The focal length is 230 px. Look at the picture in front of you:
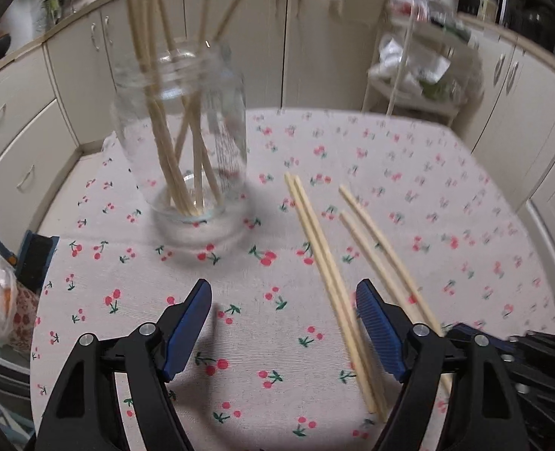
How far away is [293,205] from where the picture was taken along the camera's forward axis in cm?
17.8

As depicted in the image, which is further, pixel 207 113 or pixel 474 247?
pixel 474 247

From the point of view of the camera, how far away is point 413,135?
0.255 metres

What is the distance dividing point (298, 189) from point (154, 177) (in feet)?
0.371

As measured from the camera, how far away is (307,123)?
0.253 meters

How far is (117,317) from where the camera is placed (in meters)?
0.114

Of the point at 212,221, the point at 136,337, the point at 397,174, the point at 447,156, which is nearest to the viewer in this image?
the point at 136,337

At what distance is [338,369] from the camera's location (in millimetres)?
107

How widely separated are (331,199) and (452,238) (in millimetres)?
116

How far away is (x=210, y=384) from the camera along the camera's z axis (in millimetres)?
100

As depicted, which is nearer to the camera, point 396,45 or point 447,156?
point 447,156

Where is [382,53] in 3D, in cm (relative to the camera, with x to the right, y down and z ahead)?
(35.1, -58.1, 56.4)

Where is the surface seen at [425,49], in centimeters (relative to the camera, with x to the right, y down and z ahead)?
(47.4, -56.8, 47.1)

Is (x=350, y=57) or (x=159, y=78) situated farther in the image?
(x=350, y=57)

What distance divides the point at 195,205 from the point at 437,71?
0.802 meters

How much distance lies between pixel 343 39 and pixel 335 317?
0.923m

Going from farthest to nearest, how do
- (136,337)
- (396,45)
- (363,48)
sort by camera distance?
(363,48)
(396,45)
(136,337)

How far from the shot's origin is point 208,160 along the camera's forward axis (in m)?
0.124

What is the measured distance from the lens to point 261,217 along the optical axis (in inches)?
6.70

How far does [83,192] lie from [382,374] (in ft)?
0.969

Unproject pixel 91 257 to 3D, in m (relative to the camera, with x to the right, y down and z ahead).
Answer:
(-0.144, 0.025, 0.137)

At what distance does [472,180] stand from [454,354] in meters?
0.256

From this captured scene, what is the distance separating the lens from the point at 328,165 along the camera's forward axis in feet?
0.684
